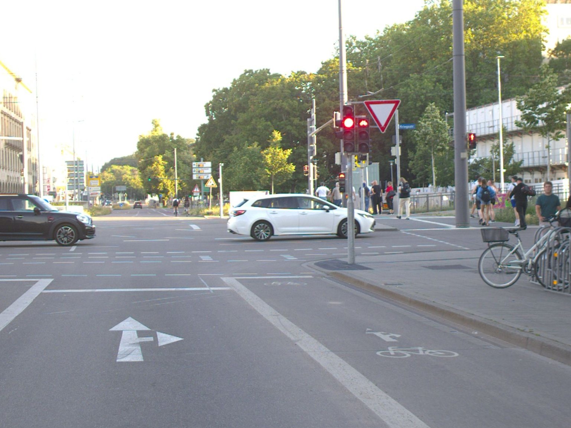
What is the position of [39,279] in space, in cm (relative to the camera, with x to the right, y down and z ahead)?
(-476, 127, 2469)

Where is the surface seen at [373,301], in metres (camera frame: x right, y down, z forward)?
(1.34, 1.33, 19.28)

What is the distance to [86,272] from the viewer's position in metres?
27.1

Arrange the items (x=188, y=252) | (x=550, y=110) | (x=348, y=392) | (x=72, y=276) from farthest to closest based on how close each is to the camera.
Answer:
(x=550, y=110) → (x=188, y=252) → (x=72, y=276) → (x=348, y=392)

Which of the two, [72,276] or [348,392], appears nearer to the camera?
[348,392]

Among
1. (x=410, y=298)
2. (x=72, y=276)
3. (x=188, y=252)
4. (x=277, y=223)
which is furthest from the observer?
(x=277, y=223)

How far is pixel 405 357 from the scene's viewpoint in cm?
1230

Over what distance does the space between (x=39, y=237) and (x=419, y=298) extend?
22.0 m

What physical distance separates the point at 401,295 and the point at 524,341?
6609 millimetres

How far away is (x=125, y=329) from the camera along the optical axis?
15.1m

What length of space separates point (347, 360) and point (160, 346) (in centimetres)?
222

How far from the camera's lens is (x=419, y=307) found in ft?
59.9

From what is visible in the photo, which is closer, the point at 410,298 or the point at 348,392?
the point at 348,392

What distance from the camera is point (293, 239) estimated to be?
3940 centimetres

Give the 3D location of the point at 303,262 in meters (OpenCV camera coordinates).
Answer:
(0.44, 1.15, 30.09)

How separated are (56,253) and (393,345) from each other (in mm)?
22287

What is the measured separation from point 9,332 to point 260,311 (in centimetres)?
406

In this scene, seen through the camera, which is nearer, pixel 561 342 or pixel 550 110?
pixel 561 342

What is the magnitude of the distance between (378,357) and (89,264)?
18.1 meters

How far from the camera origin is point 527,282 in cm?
1991

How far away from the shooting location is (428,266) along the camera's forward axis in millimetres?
27327

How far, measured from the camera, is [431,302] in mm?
17823

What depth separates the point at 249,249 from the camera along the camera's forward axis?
35653 mm
